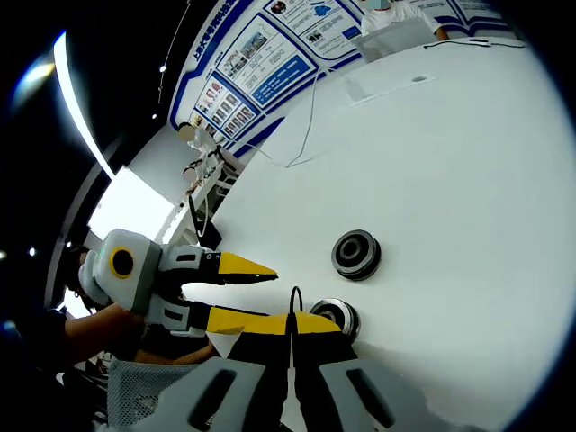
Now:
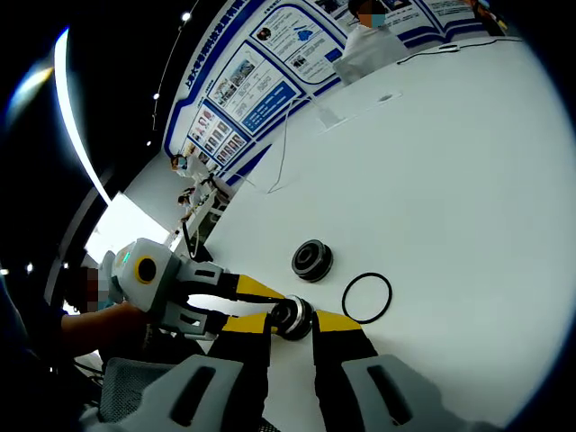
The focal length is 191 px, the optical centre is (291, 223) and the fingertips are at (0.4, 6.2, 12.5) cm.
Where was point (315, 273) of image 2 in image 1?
[363, 272]
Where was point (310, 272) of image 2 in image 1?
[358, 271]
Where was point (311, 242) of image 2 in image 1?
[357, 233]
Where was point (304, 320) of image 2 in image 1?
[351, 330]
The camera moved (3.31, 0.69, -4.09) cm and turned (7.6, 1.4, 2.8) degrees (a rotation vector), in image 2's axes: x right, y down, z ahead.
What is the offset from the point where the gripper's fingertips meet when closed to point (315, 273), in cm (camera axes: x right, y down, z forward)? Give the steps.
Match in image 1: (363, 272)
Lens distortion: too large to triangulate
Depth ≈ 17.5 cm
Right of the camera = (x - centre x) * depth / focal length = (315 - 291) * 17.5 / 191 = 2.2 cm
Down from the camera = (y - centre y) * depth / focal length = (273 - 223) * 17.5 / 191 = 4.6 cm
From the fingertips = (right, down, depth) - fingertips = (2.2, 4.6, 17.5) - (0.4, 6.2, 12.5) = (1.8, -1.6, 5.0) cm
Would the fingertips close on that exact spot? no
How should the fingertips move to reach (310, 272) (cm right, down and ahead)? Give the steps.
Match in image 1: (358, 271)
Lens distortion: too large to triangulate
Depth ≈ 17.4 cm
Right of the camera = (x - centre x) * depth / focal length = (310 - 291) * 17.4 / 191 = 1.7 cm
Down from the camera = (y - centre y) * depth / focal length = (272 - 223) * 17.4 / 191 = 4.5 cm
From the fingertips = (right, down, depth) - fingertips = (1.7, 4.5, 17.4) - (0.4, 6.2, 12.5) = (1.3, -1.7, 4.9) cm
Would the fingertips close on that exact spot? no
